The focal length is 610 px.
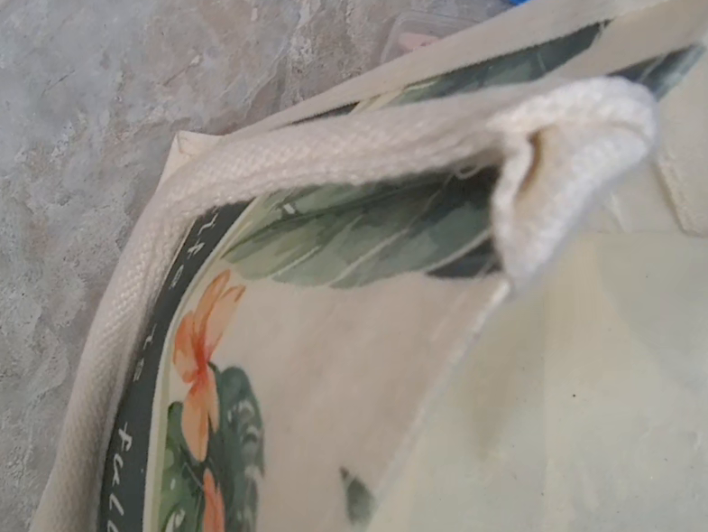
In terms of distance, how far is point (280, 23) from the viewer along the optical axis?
0.434m

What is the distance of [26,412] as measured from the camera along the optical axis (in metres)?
0.379

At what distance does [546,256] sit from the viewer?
83 millimetres

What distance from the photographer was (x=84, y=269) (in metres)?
0.402

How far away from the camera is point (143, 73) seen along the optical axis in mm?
441

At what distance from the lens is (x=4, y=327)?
1.308 feet

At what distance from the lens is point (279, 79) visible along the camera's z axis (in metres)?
0.420

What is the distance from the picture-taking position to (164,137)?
0.421m
